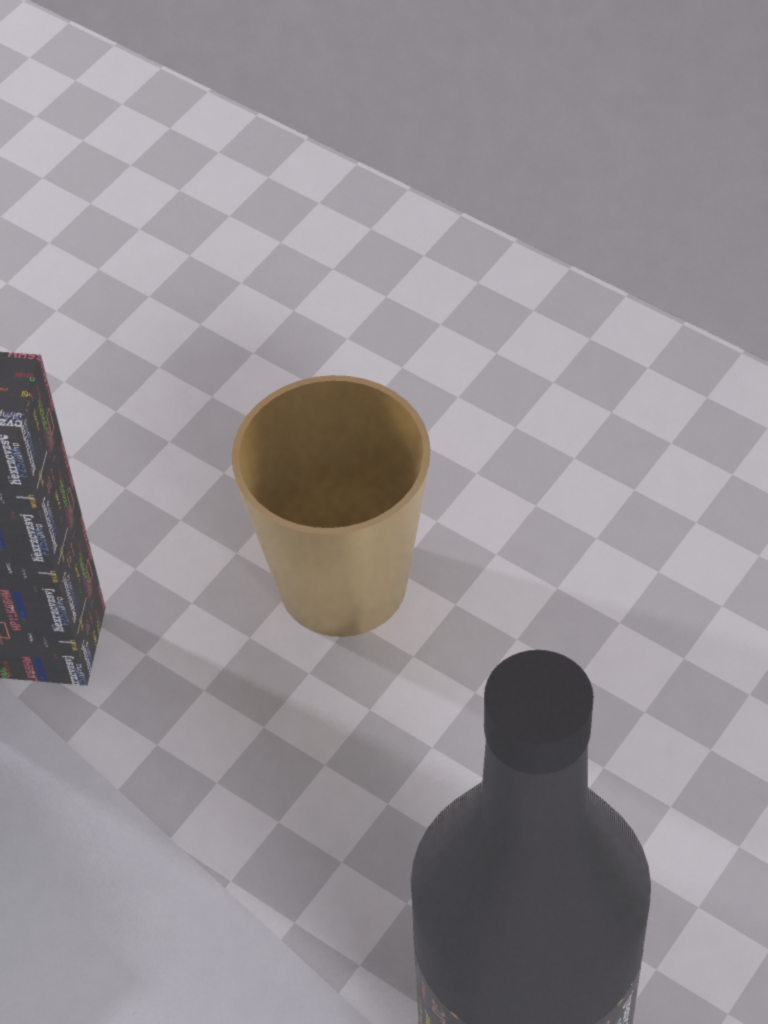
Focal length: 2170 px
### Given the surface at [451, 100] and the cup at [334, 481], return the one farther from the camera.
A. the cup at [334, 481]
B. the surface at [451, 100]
B.

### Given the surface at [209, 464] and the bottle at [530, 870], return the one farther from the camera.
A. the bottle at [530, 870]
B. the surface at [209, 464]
B.

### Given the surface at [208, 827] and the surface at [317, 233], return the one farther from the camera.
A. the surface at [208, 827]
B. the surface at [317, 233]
B.

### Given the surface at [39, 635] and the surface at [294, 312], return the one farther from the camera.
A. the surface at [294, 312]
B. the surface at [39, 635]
A.

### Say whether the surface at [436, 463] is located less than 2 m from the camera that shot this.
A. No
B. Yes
B.

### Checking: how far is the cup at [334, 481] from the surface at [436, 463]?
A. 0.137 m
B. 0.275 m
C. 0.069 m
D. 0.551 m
C.

